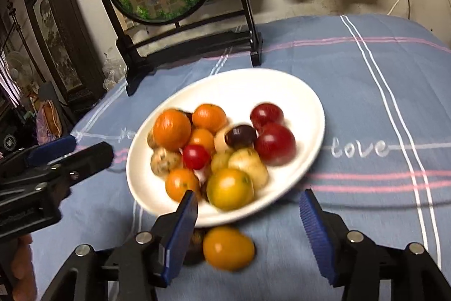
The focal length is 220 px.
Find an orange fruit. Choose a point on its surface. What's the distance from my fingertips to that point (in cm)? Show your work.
Where the fingertips would meet: pixel (252, 199), depth ~ 12.9 cm
Orange fruit: pixel (172, 128), depth ~ 22.8 cm
Ahead = object depth - fingertip depth = 22.8 - 12.9 = 9.9 cm
Right of the fingertips ~ -8.5 cm
Down from the fingertips ~ -4.7 cm
Straight-line distance = sqrt(ahead**2 + right**2 + down**2) = sqrt(9.9**2 + (-8.5)**2 + (-4.7)**2) = 13.9 cm
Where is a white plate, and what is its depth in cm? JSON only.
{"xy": [239, 89], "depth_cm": 33.7}
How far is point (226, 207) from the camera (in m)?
0.168
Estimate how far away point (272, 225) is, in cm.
18.9
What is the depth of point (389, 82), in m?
0.272
